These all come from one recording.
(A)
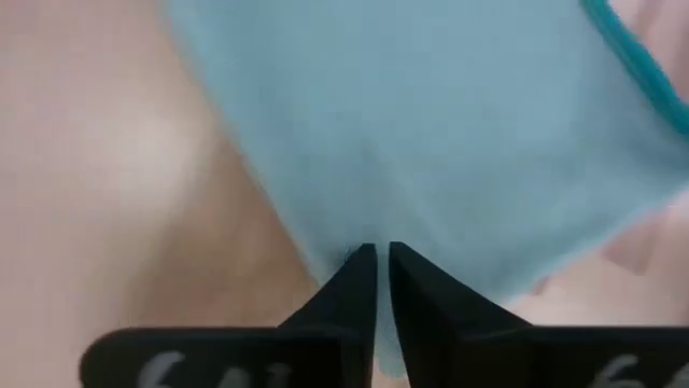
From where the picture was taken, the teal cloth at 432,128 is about 0.12 metres away.
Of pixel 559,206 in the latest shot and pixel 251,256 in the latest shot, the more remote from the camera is pixel 559,206 in the latest shot.
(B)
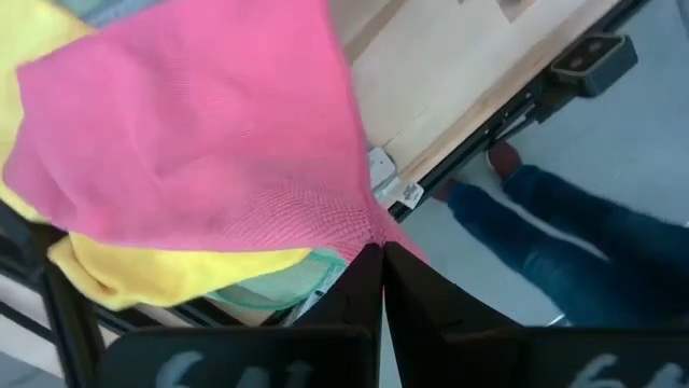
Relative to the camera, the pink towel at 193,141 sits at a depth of 0.26 metres.
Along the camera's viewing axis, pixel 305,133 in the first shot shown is 0.11 metres out.
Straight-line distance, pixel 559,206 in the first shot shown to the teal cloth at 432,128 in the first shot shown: 0.06 metres.
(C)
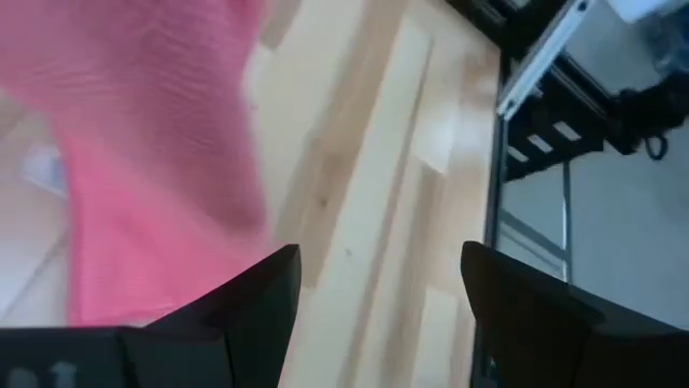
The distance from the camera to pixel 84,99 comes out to 0.18 metres.
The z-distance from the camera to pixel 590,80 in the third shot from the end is 0.13 metres.
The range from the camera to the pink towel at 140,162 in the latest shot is 0.19 metres.
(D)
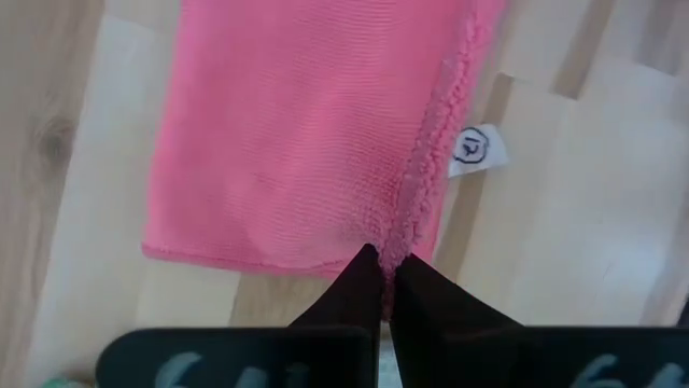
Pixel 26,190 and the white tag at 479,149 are 0.21 metres apart.
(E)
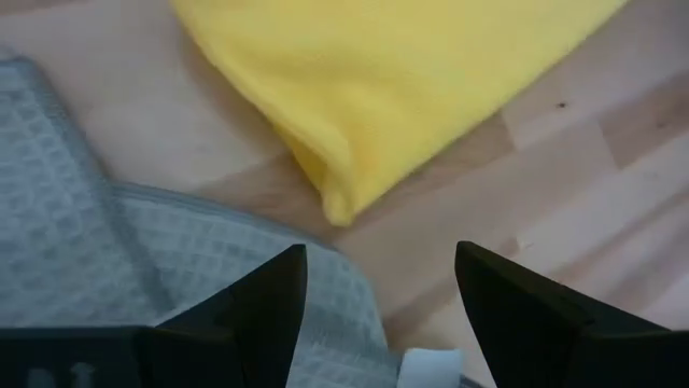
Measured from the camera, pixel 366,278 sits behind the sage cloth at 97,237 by 0.05 metres.
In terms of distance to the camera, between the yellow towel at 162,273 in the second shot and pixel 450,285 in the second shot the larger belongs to the yellow towel at 162,273 in the second shot.
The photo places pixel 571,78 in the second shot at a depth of 0.29 metres.
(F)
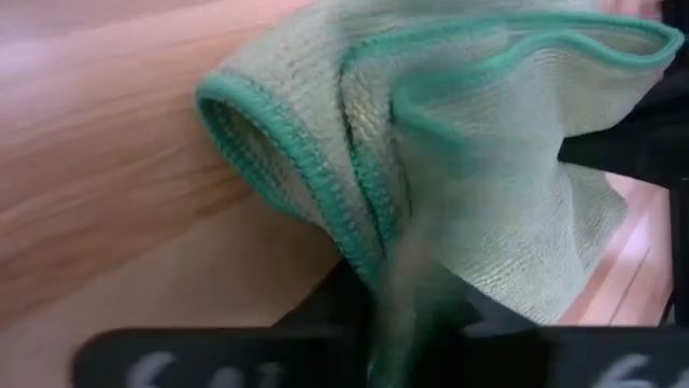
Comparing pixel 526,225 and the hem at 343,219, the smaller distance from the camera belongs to the hem at 343,219.
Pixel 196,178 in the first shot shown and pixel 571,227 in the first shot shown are 0.13 metres apart.
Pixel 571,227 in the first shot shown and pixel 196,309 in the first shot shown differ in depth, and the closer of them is pixel 196,309 in the first shot shown.
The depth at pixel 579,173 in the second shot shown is 1.20 metres.
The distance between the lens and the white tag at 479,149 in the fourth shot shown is 0.17 metres.
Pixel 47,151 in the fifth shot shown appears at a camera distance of 0.12 metres.
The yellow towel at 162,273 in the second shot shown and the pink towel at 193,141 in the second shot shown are 0.12 metres apart.
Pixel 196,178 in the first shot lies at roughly 0.10 metres from the camera.
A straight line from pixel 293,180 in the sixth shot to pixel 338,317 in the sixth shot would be 0.03 metres long.
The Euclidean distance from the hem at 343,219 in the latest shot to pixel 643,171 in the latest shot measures 0.15 metres.
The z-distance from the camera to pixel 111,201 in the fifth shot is 0.12 metres.
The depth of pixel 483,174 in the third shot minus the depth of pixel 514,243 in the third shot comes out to -1.33 metres.
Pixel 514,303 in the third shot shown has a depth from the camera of 0.08 metres.
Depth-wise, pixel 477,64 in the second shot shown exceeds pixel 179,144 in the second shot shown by 0.06 metres.
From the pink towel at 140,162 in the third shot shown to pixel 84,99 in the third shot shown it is 0.04 metres.
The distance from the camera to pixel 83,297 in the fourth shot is 0.16 metres.
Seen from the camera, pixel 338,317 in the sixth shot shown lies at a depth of 0.06 metres.
